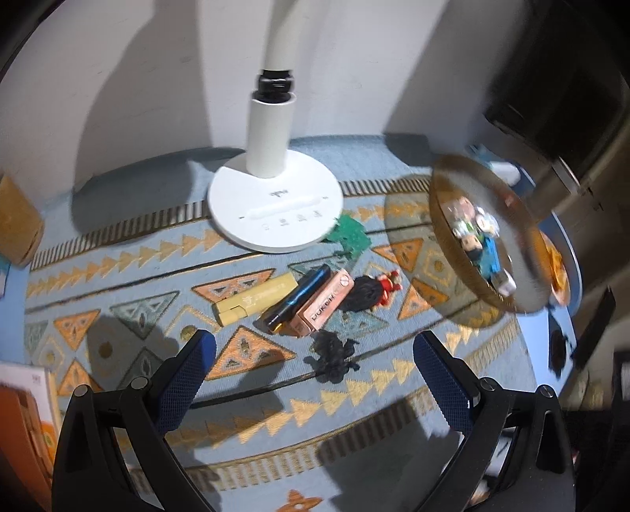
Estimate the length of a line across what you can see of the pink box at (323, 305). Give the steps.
True size ≈ 2.1 cm
Opposite edges: (313, 295), (332, 313)
Size in the image = √((332 − 313)² + (313 − 295)²) = 26 px
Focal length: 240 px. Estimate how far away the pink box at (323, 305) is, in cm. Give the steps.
Depth = focal length × true size / size in the image = 240 × 2.1 / 26 = 19.4 cm
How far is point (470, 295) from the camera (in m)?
0.280
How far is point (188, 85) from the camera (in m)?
0.196
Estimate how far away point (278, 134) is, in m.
0.225
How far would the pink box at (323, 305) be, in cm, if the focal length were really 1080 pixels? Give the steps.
Depth = focal length × true size / size in the image = 1080 × 2.1 / 26 = 87.2 cm
